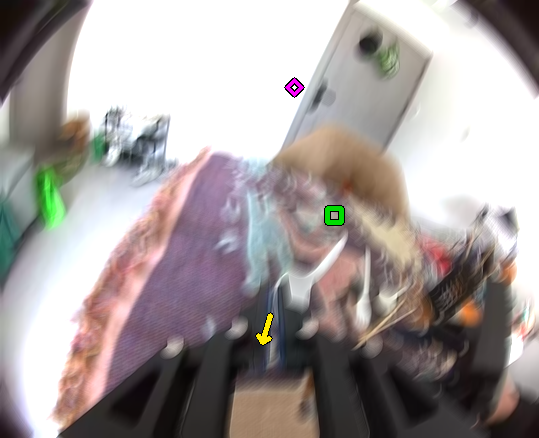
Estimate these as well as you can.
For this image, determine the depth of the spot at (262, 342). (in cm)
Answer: 7.4
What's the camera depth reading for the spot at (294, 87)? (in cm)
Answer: 132.8
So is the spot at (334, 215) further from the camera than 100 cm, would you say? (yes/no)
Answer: no
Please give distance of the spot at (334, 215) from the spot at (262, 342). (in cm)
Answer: 41.0
